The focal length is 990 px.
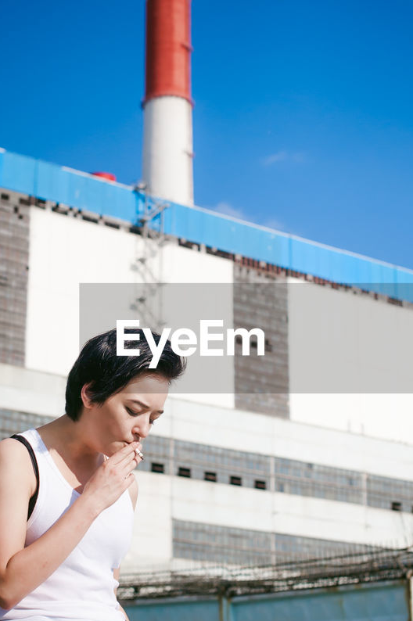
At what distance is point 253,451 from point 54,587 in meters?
32.3

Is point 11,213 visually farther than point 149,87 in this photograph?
No

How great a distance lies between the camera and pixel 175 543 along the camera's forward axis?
31.7 meters

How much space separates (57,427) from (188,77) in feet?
124

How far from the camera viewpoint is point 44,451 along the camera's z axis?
2430 mm

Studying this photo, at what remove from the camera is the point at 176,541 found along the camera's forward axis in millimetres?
31745

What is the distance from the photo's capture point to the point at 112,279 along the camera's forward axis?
1359 inches

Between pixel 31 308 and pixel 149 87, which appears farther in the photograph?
pixel 149 87

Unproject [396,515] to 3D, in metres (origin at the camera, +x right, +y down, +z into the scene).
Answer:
(7.12, 7.68, 37.29)

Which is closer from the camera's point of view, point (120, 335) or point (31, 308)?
point (120, 335)

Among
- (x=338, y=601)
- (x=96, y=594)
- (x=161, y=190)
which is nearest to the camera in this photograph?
(x=96, y=594)

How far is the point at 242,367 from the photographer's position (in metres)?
35.9

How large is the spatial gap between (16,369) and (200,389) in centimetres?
677

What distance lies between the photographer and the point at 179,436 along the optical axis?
32.4 metres

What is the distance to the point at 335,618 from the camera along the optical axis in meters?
15.9

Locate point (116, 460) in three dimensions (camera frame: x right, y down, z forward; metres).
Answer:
(-0.22, 0.36, 2.38)

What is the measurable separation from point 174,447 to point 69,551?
30.3 metres

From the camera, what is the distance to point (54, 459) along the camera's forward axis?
2.47 m

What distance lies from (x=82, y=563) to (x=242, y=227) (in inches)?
1428

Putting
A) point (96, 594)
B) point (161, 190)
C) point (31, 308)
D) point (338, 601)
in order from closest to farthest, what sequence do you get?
point (96, 594), point (338, 601), point (31, 308), point (161, 190)

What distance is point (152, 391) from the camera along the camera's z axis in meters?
2.58

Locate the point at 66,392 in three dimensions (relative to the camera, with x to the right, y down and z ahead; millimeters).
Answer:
(-367, 215, 2597)

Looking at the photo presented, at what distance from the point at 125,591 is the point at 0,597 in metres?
18.8
